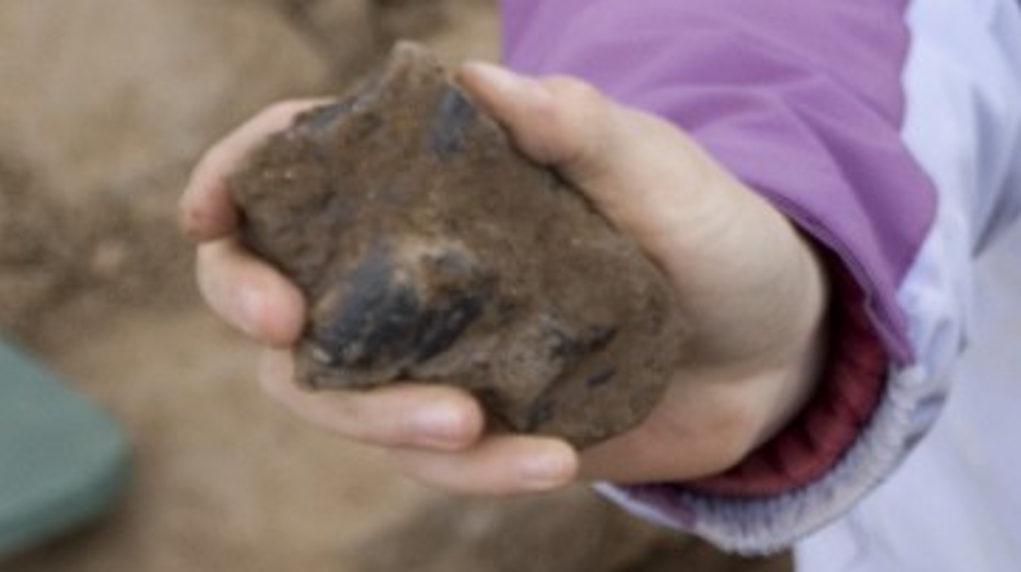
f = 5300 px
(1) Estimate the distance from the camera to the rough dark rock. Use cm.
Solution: 107.4 cm
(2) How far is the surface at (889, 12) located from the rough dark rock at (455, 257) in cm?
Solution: 13.0 cm
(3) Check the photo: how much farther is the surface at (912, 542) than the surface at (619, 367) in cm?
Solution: 33.5 cm
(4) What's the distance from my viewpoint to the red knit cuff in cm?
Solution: 115.1 cm
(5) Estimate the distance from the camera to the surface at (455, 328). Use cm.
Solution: 108.1 cm
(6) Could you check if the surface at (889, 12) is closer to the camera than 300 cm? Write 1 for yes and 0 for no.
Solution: 1
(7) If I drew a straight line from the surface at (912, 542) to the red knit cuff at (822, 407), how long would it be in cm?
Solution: 28.4 cm
